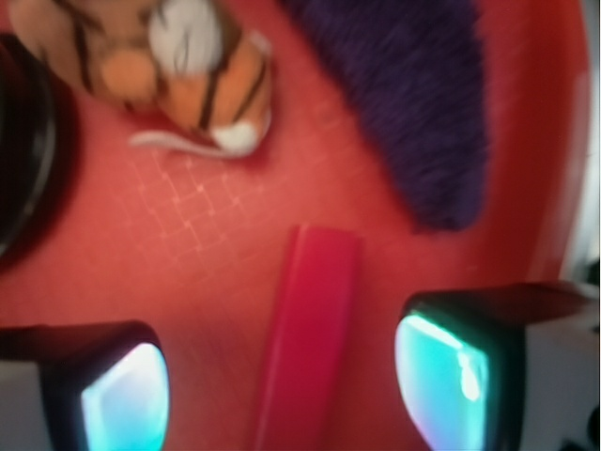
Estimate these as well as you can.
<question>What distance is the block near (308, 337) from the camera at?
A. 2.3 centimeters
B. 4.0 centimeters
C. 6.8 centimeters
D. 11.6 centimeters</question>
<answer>C. 6.8 centimeters</answer>
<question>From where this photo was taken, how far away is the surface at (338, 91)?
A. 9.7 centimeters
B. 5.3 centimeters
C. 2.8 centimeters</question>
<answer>A. 9.7 centimeters</answer>
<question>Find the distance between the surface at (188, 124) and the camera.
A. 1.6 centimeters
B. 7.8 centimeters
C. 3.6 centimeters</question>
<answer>B. 7.8 centimeters</answer>
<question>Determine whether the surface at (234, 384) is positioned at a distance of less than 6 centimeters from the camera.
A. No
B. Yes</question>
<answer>A. No</answer>
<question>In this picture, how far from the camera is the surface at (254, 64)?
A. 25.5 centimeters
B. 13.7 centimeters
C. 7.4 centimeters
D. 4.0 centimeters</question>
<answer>C. 7.4 centimeters</answer>
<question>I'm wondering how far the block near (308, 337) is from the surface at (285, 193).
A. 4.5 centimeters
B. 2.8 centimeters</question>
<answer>A. 4.5 centimeters</answer>
